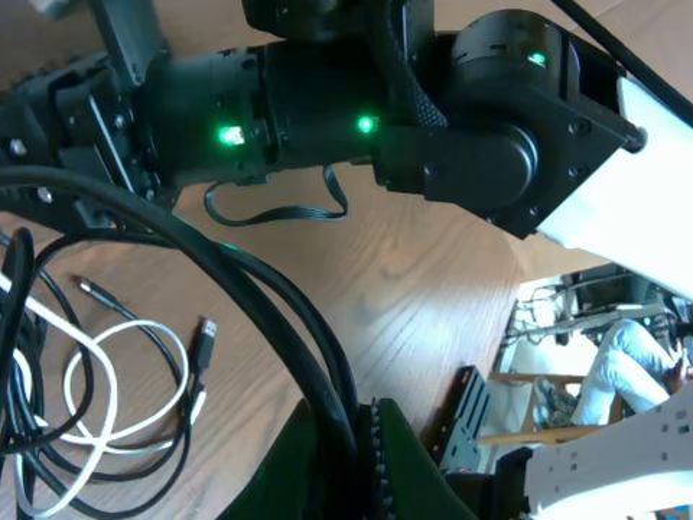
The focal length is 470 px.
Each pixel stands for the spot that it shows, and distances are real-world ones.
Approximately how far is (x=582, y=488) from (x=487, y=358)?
1.271 feet

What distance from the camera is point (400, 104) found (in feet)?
0.562

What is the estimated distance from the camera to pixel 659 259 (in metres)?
0.193

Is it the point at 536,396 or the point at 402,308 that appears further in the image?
the point at 536,396

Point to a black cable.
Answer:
(279,286)

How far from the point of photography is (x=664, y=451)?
312 mm

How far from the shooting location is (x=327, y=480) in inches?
3.05

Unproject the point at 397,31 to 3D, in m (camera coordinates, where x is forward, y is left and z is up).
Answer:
(0.161, -0.018, 0.079)

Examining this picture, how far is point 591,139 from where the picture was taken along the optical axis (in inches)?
6.27

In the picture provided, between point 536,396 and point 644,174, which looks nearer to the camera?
point 644,174

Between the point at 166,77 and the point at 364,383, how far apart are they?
1.316ft

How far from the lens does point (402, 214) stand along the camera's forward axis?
2.204 feet

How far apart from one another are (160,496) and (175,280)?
0.160 meters

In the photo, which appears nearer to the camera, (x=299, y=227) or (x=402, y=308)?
(x=299, y=227)

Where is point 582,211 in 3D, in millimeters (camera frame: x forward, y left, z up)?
(181, -92, 19)

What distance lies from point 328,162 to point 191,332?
234 mm

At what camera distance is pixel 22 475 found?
264mm

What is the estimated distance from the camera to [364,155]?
20.5cm
